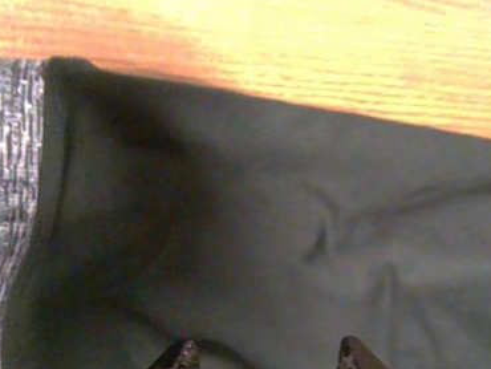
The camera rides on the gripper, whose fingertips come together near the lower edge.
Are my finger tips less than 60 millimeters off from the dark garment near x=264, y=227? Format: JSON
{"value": false}
